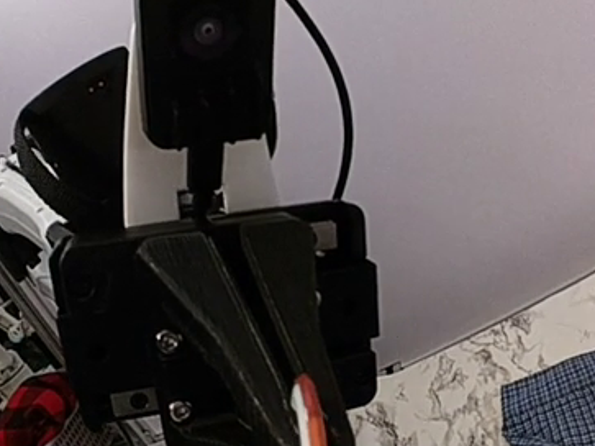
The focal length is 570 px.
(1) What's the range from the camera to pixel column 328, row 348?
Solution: 18.4 centimetres.
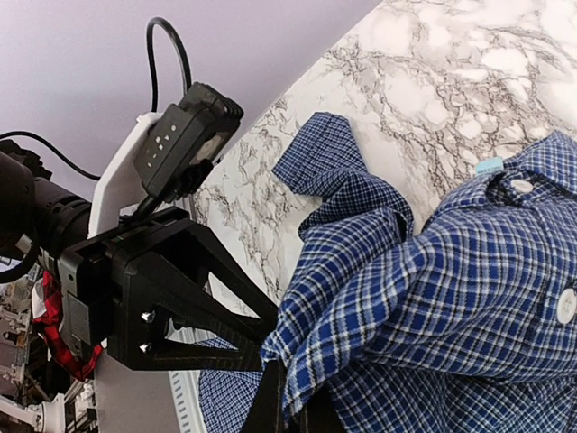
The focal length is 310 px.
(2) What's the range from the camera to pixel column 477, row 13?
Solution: 27.8 centimetres.
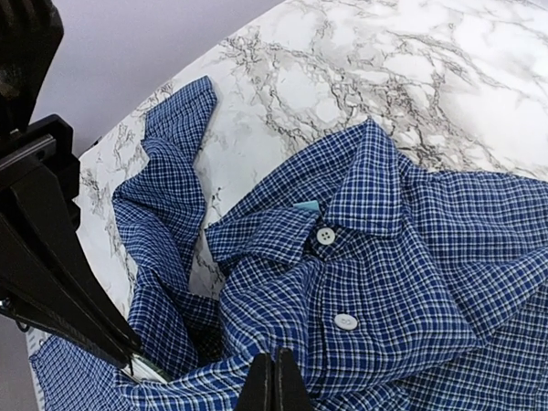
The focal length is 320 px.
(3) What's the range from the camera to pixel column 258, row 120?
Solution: 32.5 centimetres.
